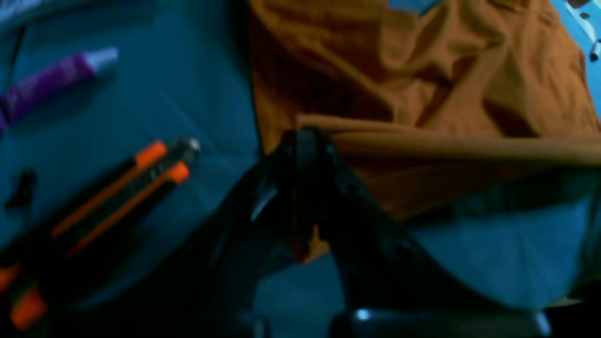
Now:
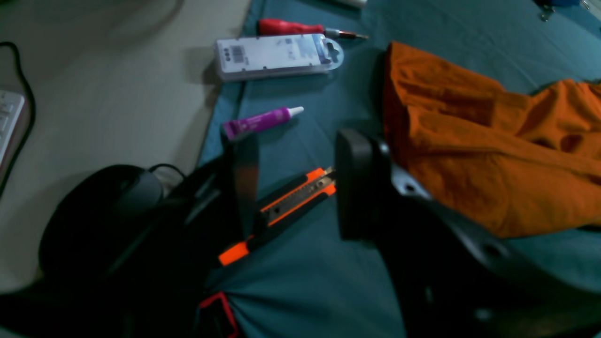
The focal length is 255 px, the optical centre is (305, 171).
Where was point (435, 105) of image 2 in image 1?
[317, 34]
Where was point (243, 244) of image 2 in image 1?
[32, 292]
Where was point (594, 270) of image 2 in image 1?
[491, 195]
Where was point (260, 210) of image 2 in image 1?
[52, 233]
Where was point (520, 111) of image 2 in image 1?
[408, 34]
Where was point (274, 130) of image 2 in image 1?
[73, 94]
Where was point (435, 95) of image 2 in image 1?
[314, 20]
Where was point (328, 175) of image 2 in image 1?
[176, 153]
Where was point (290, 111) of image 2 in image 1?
[92, 60]
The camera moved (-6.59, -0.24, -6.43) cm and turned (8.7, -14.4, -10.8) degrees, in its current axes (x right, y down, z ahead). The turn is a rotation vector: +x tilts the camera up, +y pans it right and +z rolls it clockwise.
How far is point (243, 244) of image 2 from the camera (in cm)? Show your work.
Match in image 1: (32, 292)
Lens distortion: too large to triangulate
Estimated depth ≈ 21.6 cm
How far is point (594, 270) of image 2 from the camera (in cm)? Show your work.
Match in image 1: (491, 195)
Lens distortion: too large to triangulate
Estimated depth ≈ 27.7 cm
